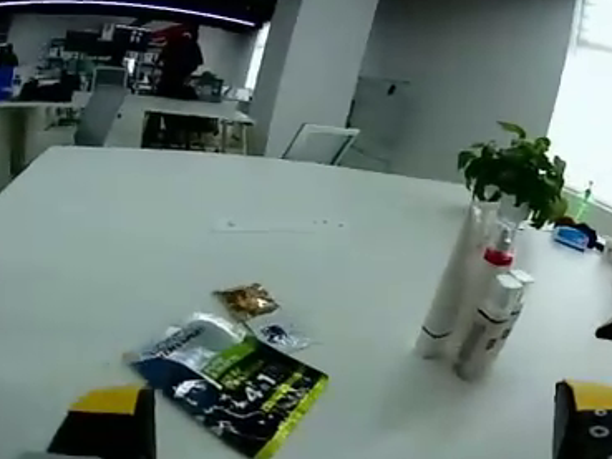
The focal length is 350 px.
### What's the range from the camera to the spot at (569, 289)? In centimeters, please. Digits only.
64.1

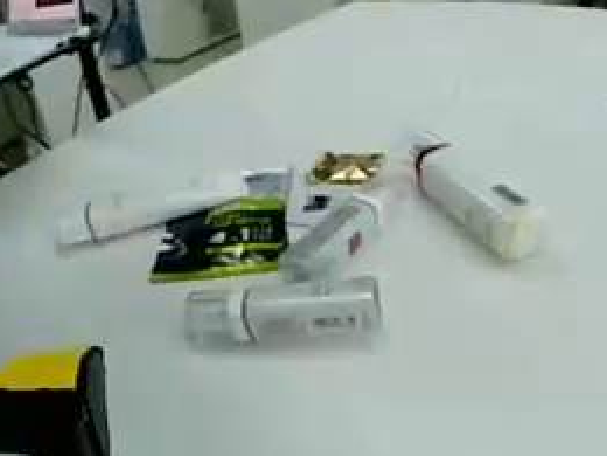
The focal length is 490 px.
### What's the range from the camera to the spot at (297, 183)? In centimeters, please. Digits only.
47.5

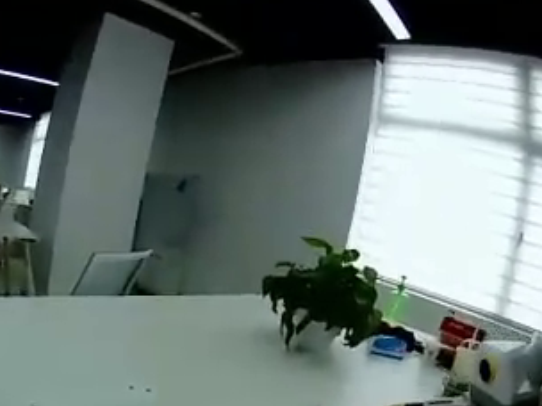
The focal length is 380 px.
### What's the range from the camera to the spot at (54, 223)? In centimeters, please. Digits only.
254.8

